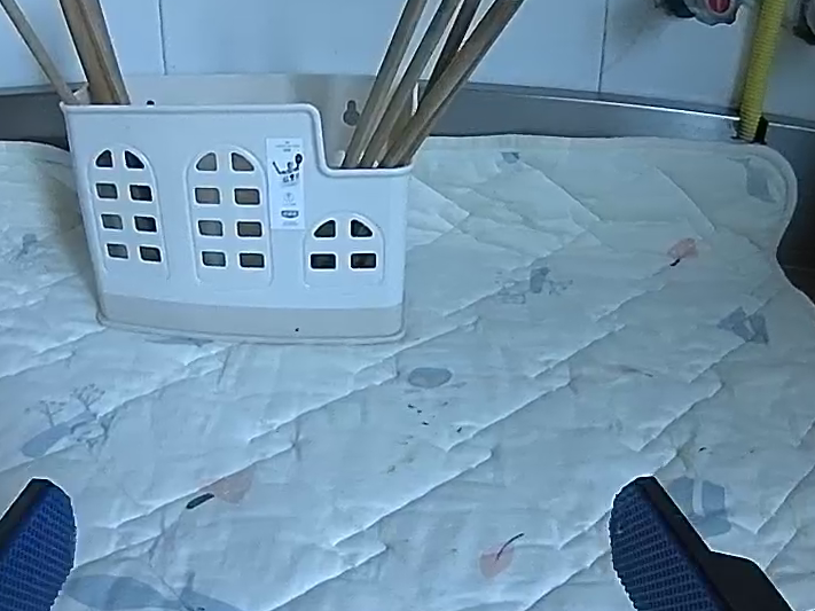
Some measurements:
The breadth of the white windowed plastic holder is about 188 mm.
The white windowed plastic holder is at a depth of 385 mm.
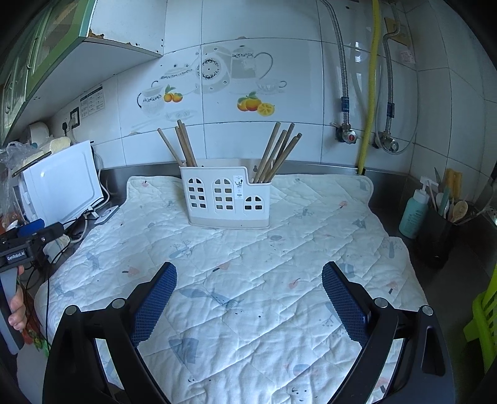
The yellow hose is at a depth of 424 mm.
